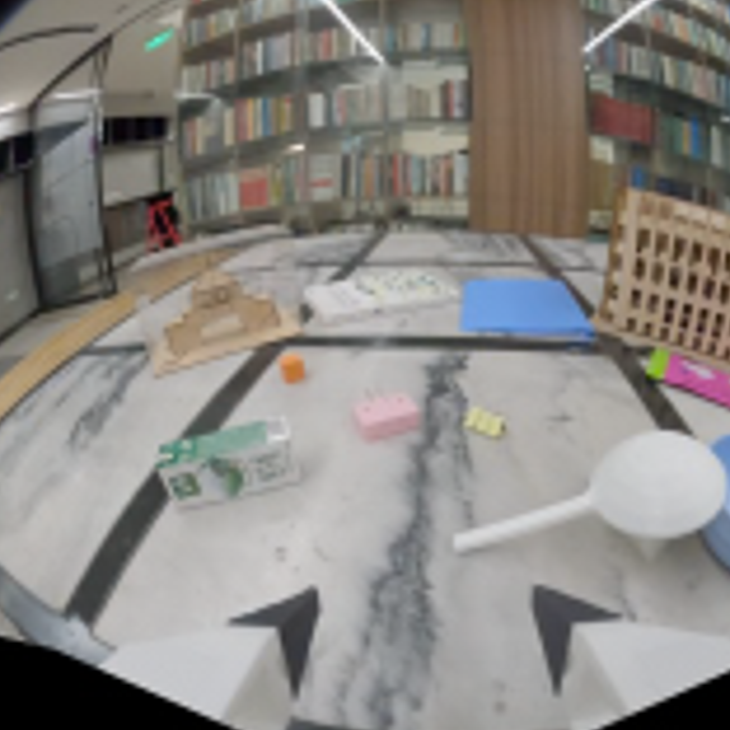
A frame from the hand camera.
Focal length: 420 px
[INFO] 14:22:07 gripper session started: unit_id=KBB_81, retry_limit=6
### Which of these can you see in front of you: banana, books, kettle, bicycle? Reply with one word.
Books

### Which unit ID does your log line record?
The log line records the unit ID KBB_81.

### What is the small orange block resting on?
The small orange block is resting on the marble-patterned surface.

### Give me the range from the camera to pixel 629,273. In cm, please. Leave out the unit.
56

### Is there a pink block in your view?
Yes, there is a pink block in view.

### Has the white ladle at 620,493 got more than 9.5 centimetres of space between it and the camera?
yep

